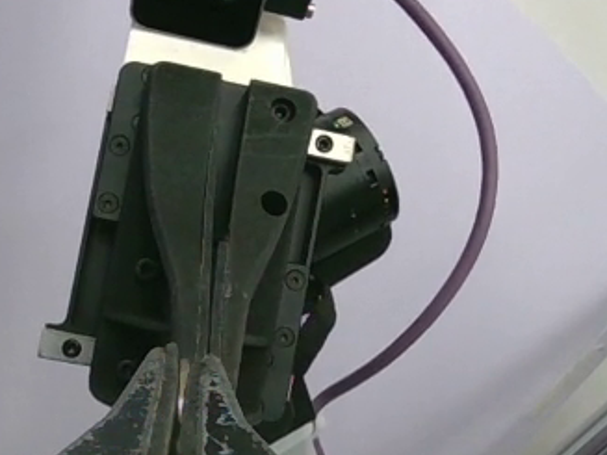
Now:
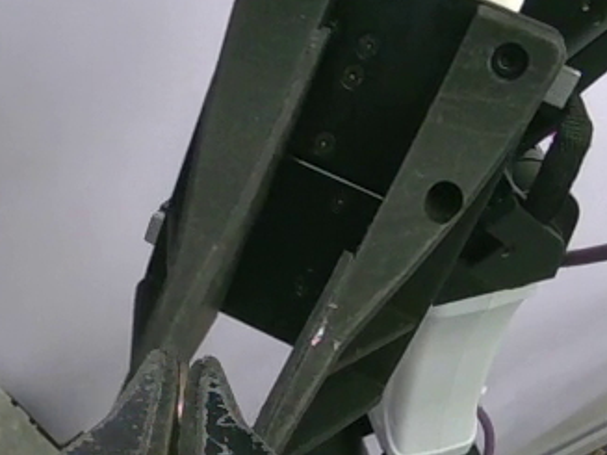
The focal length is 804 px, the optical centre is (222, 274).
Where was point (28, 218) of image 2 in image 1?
out of view
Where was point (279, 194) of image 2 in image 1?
moved
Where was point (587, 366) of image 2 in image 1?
out of view
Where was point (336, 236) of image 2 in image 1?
moved
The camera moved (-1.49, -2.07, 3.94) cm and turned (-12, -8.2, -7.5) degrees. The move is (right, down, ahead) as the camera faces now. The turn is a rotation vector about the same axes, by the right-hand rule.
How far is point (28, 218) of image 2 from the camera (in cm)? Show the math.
Match in image 1: out of view, so can't triangulate
Estimated depth ≈ 84.4 cm
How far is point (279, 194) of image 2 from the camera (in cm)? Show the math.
Match in image 1: it moved, so can't triangulate
Estimated depth ≈ 20.6 cm
